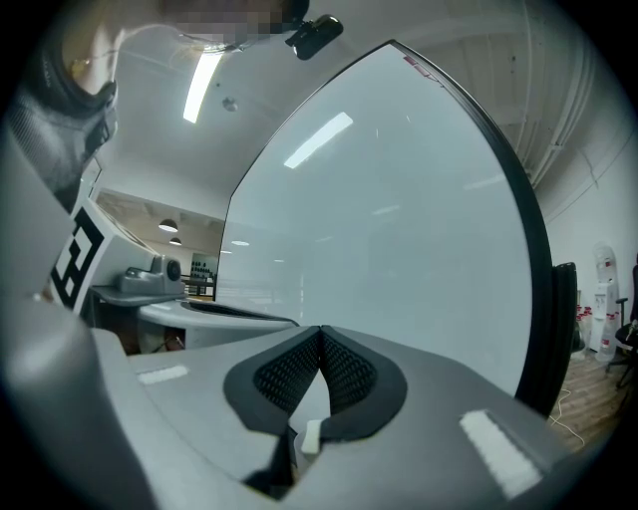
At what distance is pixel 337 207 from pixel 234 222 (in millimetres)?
670

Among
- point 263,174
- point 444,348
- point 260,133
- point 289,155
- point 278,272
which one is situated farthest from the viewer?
point 260,133

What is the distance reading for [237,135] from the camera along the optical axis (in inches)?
72.98

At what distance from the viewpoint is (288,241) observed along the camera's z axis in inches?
11.53

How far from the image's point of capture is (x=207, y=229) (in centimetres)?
416.8

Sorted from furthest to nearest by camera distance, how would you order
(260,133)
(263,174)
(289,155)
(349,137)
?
(260,133) > (263,174) > (289,155) > (349,137)

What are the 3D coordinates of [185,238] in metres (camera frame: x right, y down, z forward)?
(-4.212, -0.419, 3.781)

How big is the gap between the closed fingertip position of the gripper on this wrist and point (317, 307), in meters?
0.11

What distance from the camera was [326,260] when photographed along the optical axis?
214 millimetres

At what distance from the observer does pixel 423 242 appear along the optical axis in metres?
0.13

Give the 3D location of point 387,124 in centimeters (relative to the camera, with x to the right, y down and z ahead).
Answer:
(9.5, -18.2, 16.5)

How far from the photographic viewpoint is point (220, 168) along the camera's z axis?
217.7 cm

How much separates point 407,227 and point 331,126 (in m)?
0.27

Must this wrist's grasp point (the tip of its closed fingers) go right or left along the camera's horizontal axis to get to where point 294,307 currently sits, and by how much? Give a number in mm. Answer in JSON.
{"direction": "left", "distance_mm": 38}

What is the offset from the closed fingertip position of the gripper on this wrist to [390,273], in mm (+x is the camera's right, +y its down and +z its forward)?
(79, -31, 41)

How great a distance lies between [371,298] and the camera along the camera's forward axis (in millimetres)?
158

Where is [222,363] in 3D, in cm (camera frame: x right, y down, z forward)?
(-4.4, 5.1, 5.2)

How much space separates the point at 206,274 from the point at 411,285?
6.45 meters

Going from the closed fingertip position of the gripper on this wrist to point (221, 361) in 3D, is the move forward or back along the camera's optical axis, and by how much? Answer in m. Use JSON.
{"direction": "back", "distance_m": 0.054}

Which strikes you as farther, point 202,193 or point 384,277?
point 202,193

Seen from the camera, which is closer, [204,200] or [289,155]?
[289,155]

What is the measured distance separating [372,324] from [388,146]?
8.62 inches

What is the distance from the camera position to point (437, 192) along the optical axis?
12.0 cm

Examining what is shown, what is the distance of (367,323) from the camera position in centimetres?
15.5

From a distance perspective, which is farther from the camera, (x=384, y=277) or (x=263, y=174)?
(x=263, y=174)

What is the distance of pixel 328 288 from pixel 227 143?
9.532 ft

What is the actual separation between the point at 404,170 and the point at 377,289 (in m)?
0.14
